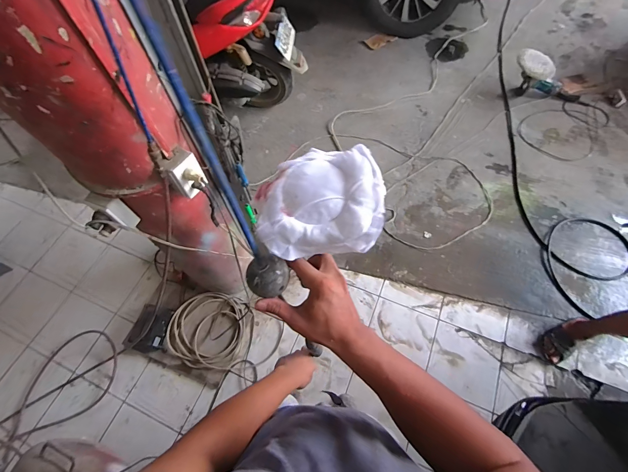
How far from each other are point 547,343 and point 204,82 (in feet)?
5.905

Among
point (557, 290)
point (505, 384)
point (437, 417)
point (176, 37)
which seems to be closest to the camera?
point (437, 417)

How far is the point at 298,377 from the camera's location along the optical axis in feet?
2.029

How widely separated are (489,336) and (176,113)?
5.369ft

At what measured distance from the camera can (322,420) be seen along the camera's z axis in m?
0.422

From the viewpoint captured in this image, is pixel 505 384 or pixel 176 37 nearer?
pixel 176 37

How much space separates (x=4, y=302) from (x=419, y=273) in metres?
2.343

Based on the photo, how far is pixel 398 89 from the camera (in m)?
2.442

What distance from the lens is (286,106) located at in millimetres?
2369

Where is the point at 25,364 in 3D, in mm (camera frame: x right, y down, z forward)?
(-1484, 662, 1584)

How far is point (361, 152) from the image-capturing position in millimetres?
368

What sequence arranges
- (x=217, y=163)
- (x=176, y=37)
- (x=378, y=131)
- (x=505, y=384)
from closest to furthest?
(x=176, y=37), (x=217, y=163), (x=505, y=384), (x=378, y=131)

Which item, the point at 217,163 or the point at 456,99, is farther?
the point at 456,99

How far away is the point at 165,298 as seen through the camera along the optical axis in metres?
1.648

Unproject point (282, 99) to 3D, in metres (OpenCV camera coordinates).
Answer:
(-0.240, -1.036, 2.341)

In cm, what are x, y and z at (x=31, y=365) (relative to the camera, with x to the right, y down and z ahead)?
(-145.2, 66.6, 158.0)

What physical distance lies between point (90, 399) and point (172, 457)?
1516 mm

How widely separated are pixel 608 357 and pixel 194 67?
2118 mm

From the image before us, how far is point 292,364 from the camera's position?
64.0cm

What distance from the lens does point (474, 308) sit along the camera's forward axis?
1588 mm

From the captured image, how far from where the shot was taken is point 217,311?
1.596 metres

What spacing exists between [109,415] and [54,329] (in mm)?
585

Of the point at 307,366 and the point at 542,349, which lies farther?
the point at 542,349
